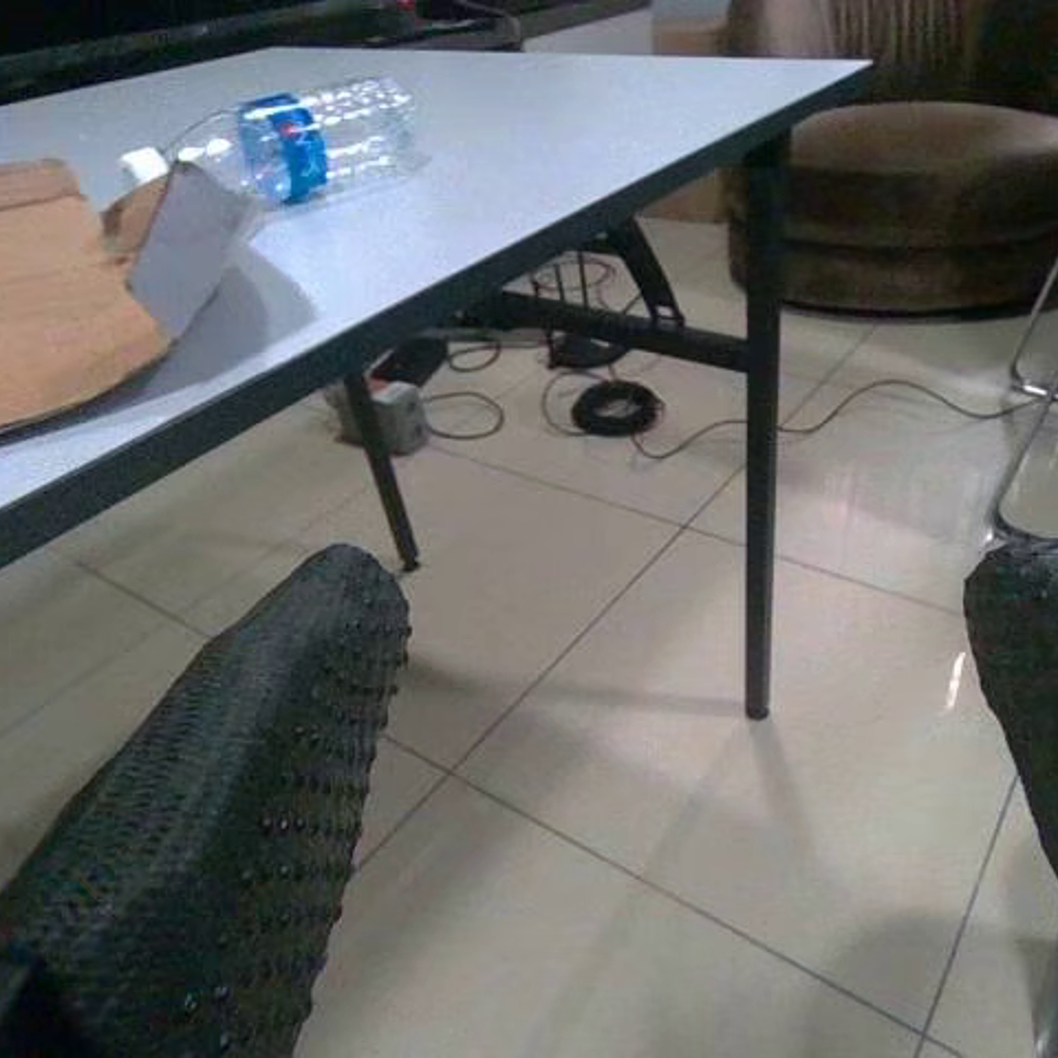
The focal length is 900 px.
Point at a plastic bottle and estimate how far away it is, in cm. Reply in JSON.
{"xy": [283, 148], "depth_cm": 45.6}
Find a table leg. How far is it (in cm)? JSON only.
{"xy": [400, 538], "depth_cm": 130.9}
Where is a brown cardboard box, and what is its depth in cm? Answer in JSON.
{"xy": [58, 331], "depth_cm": 33.2}
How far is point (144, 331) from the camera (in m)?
0.319
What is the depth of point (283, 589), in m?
0.086
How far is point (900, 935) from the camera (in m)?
0.845
